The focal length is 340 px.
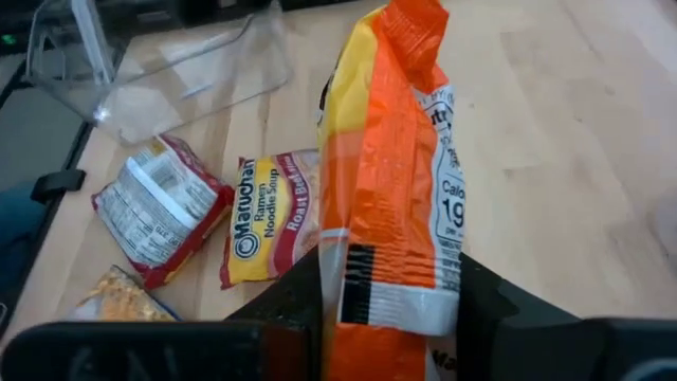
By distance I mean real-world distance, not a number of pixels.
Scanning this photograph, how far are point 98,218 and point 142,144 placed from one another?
9.6 centimetres

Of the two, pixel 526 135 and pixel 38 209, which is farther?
pixel 38 209

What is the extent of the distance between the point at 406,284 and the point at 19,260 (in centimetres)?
42.5

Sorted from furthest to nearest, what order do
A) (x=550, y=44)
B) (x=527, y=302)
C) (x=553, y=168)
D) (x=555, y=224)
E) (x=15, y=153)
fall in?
(x=15, y=153) → (x=550, y=44) → (x=553, y=168) → (x=555, y=224) → (x=527, y=302)

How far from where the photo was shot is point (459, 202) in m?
0.07

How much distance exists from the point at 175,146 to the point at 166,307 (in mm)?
154

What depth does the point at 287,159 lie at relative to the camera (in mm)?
318

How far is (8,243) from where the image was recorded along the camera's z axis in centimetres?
34.0

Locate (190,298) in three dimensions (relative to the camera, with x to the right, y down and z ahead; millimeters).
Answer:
(-129, 92, 294)

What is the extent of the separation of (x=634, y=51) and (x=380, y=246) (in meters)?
0.46

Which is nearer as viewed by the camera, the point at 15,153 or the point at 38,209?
the point at 38,209

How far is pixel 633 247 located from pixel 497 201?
104 mm

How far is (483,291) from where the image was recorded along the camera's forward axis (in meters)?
0.07

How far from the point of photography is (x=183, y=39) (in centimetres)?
49.1

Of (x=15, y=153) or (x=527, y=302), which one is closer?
(x=527, y=302)

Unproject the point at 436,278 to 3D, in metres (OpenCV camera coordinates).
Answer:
(0.019, 0.017, 0.067)

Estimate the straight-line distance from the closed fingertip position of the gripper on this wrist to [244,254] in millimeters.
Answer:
184

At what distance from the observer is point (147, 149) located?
1.093ft

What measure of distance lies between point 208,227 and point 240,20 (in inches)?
13.30

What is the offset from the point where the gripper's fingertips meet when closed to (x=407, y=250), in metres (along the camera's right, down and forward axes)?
(0.003, -0.007, -0.042)

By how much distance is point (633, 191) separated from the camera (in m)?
0.29

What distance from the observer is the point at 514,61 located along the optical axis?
37.9 centimetres

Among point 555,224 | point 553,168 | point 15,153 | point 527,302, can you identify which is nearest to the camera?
point 527,302

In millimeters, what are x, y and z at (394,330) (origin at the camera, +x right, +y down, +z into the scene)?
(10, 25, 63)

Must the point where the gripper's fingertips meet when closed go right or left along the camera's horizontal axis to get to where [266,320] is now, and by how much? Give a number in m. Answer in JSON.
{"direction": "left", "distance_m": 0.023}

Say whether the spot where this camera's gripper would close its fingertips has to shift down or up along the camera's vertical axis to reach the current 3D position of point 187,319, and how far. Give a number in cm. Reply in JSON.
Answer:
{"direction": "down", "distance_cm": 8.8}

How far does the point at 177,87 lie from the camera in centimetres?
42.4
